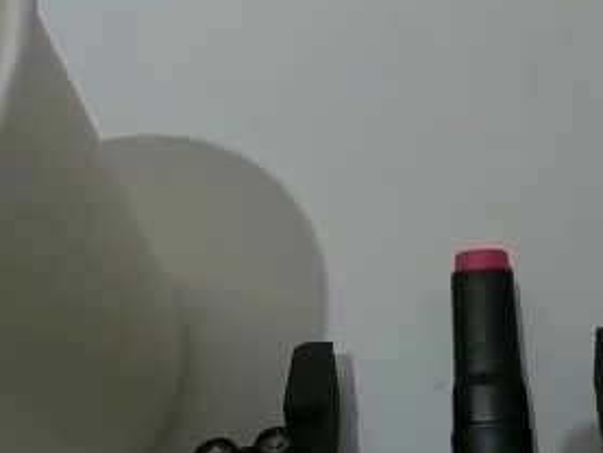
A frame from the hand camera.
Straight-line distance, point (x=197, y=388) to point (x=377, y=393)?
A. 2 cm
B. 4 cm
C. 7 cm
B. 4 cm
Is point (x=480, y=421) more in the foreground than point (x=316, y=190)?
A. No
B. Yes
B. Yes
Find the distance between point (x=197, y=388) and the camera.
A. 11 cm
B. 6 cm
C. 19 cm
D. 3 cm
C. 19 cm
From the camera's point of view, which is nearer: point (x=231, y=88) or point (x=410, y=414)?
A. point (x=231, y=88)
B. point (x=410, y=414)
B. point (x=410, y=414)
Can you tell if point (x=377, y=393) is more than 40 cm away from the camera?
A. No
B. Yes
A. No
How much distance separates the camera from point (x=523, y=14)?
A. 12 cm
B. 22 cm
B. 22 cm
